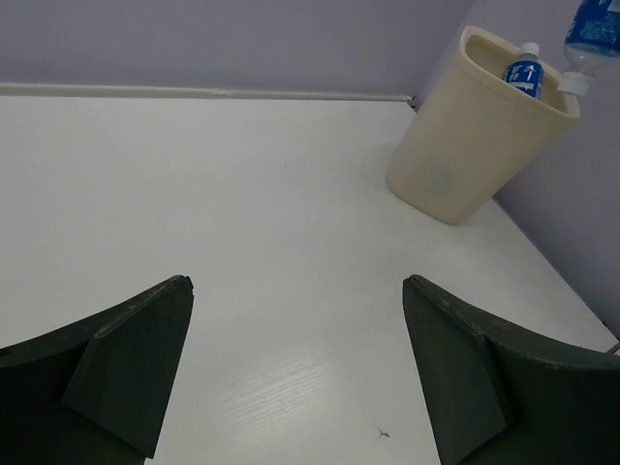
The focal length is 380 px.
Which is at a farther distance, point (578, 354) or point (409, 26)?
point (409, 26)

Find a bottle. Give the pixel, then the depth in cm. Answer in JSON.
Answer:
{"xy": [524, 70], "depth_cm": 59.1}

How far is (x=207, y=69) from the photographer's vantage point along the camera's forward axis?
28.31 inches

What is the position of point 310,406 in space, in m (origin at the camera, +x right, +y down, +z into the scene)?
(-0.002, 0.186, 0.417)

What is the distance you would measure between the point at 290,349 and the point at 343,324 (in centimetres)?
8.3

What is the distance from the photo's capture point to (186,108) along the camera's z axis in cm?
65.6

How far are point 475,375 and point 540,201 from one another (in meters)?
0.839

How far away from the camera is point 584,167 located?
71.3cm

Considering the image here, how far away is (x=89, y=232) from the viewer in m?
0.453

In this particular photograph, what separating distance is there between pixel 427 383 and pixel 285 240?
436mm

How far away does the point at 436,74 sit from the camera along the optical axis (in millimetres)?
965

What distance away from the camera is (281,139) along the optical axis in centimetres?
69.1

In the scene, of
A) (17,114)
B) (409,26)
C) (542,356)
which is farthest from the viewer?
(409,26)

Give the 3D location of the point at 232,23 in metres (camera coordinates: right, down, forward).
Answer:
(-0.142, -0.381, 0.669)

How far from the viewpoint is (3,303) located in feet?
1.232

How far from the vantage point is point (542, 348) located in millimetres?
73

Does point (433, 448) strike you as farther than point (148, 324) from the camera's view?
Yes

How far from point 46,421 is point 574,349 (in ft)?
0.330
